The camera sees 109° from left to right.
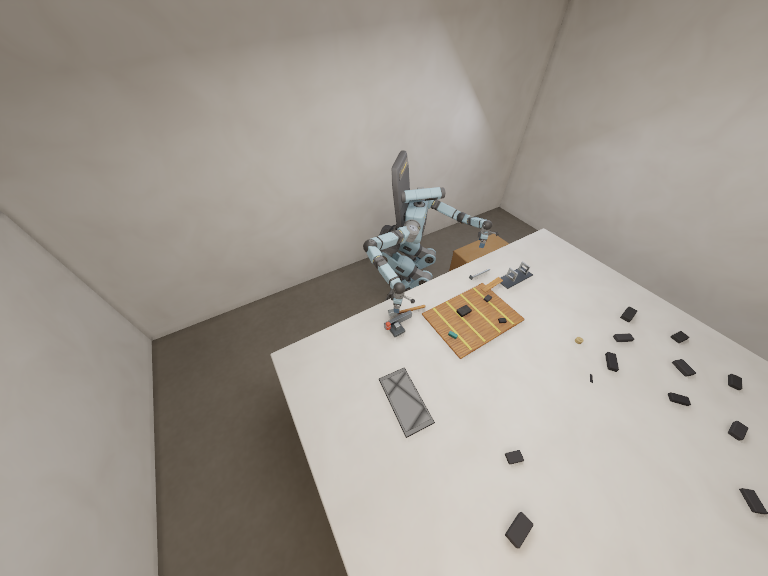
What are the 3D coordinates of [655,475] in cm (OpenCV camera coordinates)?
(131.8, 91.0, 134.2)

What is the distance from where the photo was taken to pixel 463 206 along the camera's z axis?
391.9 centimetres

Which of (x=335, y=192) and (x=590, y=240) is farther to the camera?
(x=590, y=240)

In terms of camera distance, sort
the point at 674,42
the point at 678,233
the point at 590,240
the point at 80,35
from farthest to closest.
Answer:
the point at 590,240
the point at 678,233
the point at 674,42
the point at 80,35

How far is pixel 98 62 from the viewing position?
1.499m

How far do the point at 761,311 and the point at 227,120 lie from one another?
4.616 meters

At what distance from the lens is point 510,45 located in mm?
2701

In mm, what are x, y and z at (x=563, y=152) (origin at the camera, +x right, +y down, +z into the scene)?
(2130, -1608, 3280)

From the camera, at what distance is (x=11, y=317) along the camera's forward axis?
56.76 inches

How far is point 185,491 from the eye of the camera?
1913mm

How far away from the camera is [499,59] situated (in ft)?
8.976

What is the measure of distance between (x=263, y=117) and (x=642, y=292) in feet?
10.410

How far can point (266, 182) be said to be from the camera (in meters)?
2.341

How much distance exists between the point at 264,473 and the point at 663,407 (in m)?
2.556

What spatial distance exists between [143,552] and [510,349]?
251.1 centimetres

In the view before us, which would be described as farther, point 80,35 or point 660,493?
point 80,35

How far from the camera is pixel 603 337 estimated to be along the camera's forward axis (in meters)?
1.871

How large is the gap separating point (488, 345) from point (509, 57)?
291.7 centimetres

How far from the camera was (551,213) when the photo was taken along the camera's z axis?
145.27 inches

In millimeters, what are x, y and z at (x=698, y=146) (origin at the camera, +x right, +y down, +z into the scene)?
(2679, -1205, 2354)

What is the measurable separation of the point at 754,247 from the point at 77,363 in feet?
16.727

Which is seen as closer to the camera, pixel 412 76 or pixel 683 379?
pixel 683 379

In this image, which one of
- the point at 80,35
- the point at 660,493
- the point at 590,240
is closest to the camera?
the point at 660,493
